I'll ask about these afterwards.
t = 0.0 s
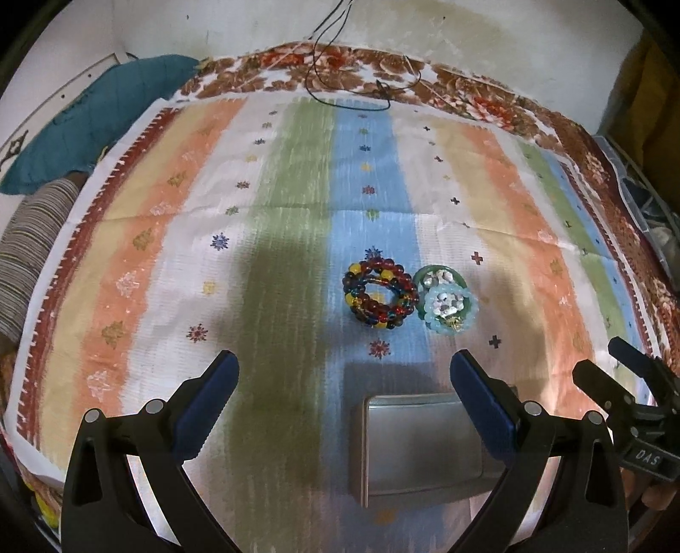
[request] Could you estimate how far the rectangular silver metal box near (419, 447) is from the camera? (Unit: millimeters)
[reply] Seen from the camera, the rectangular silver metal box near (419, 447) lies at a depth of 208 mm.
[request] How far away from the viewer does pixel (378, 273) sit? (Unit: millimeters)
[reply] In this image, the depth of pixel (378, 273) is roughly 304 mm.
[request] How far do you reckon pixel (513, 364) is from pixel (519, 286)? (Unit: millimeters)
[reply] The real-world distance between pixel (513, 364) and pixel (519, 286) is approximately 119 mm.
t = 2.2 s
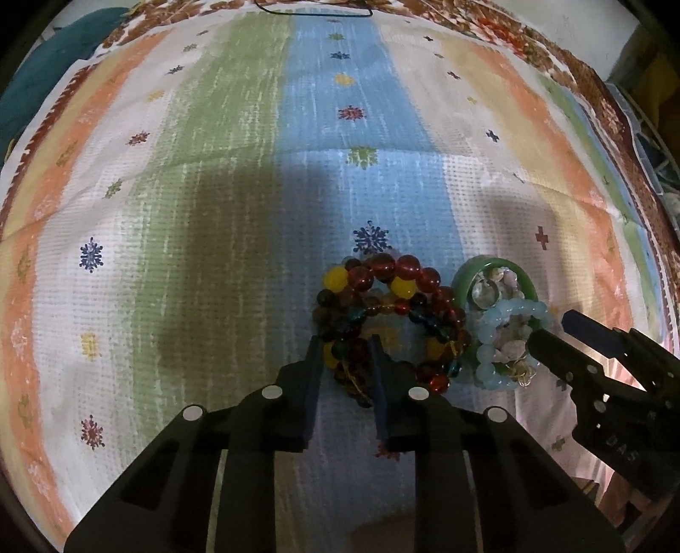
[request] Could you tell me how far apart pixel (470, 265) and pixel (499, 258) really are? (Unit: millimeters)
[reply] Straight-line distance, pixel (470, 265) to pixel (499, 258): 24 mm.
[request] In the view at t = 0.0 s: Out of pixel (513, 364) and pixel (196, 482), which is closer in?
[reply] Between pixel (513, 364) and pixel (196, 482), the one more in the foreground is pixel (196, 482).
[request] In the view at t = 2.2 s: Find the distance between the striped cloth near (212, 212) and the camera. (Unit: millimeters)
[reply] The camera sees the striped cloth near (212, 212) at a depth of 139 mm.
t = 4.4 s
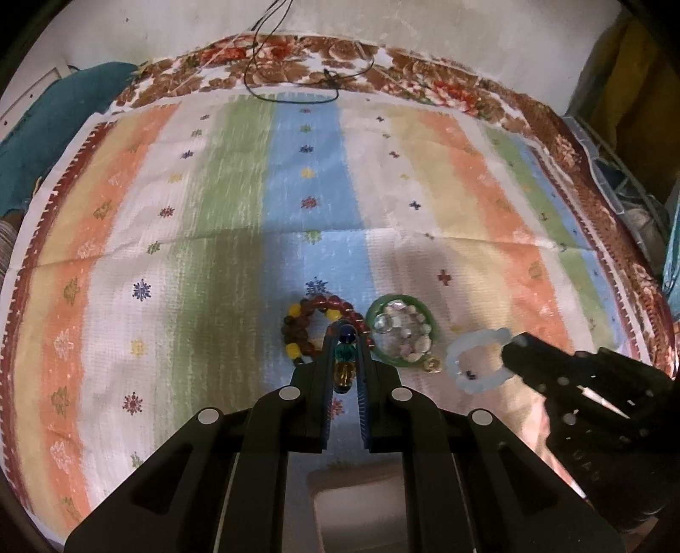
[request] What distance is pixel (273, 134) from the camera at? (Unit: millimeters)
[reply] Measured from the camera, pixel (273, 134) is 366 mm away.
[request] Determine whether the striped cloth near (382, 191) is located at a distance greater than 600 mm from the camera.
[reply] No.
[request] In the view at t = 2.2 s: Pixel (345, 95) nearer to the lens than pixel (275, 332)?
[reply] No.
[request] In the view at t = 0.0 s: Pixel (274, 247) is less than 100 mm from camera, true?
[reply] No.
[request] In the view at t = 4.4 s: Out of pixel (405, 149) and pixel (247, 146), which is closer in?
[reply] Of pixel (405, 149) and pixel (247, 146), the shallower in depth is pixel (247, 146).
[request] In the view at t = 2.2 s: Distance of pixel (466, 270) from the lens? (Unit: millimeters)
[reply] In camera coordinates, pixel (466, 270) has a depth of 150 mm.
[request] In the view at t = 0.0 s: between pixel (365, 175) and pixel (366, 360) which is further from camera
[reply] As for pixel (365, 175) and pixel (366, 360), the farther away is pixel (365, 175).
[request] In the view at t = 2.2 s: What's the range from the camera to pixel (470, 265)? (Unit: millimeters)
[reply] Pixel (470, 265) has a depth from the camera of 152 mm.
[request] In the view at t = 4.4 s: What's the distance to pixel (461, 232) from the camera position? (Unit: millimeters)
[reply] Along the camera's viewing axis, pixel (461, 232) is 329 mm out.
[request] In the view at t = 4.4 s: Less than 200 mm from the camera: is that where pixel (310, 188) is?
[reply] No.
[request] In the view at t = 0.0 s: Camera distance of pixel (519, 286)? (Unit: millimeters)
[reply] The range from the camera to pixel (519, 286) is 313 mm.
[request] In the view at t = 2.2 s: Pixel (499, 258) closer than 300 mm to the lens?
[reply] Yes.
